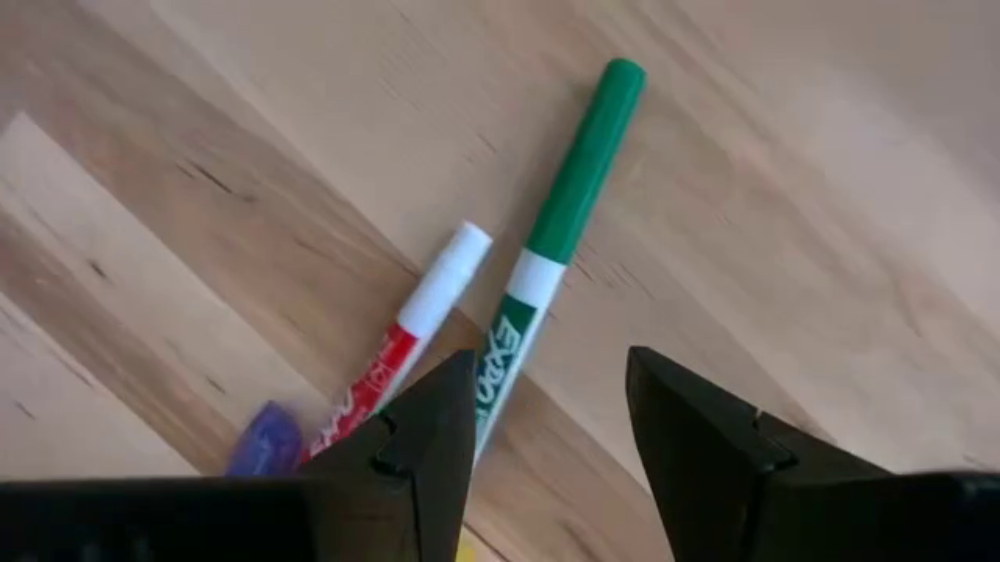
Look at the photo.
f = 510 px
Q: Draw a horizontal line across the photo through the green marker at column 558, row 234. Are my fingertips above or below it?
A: below
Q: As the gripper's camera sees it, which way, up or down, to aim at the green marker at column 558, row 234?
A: up
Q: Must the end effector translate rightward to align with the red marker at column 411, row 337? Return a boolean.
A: false
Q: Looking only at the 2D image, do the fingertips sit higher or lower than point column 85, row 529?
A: higher
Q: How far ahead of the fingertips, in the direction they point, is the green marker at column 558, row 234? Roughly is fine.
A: 21 millimeters
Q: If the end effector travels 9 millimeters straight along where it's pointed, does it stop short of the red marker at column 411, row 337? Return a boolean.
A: true
